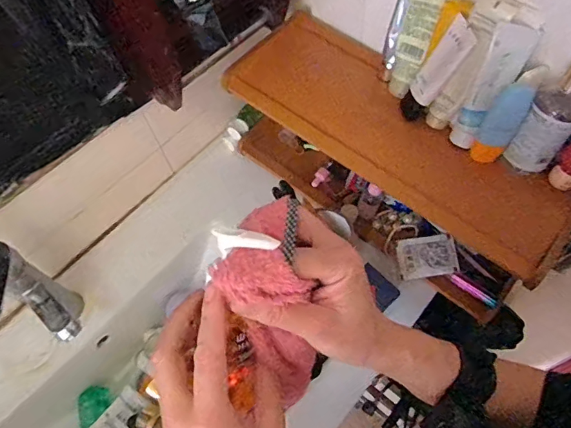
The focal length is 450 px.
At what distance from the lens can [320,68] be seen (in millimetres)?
653

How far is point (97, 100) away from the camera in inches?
22.22

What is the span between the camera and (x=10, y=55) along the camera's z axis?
1.575 ft

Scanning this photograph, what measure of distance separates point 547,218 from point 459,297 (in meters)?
0.175

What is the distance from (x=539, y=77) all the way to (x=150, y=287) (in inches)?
25.00

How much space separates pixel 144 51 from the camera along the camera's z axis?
544mm

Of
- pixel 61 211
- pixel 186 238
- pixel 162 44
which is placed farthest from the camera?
pixel 186 238

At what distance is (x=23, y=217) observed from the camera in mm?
628

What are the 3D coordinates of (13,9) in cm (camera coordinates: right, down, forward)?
(-26.4, -19.8, 45.6)

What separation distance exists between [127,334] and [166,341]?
46.7 cm

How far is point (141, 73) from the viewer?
1.849 feet

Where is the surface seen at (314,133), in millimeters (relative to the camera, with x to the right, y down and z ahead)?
(39, -106, 598)

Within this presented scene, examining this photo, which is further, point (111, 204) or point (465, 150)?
point (111, 204)

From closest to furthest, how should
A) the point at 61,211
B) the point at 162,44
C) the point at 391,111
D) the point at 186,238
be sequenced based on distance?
the point at 162,44 < the point at 391,111 < the point at 61,211 < the point at 186,238

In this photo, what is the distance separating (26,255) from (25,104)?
22.9cm

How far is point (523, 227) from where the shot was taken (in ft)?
1.691

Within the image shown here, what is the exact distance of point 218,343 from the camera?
28.2cm

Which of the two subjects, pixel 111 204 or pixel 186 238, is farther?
pixel 186 238

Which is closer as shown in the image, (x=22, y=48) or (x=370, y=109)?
(x=22, y=48)

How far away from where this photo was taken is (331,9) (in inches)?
25.84

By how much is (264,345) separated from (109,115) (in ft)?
1.340

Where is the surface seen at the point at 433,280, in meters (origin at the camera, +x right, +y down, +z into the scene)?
(0.215, 0.096, 0.643)

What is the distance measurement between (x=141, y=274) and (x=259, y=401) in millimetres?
496
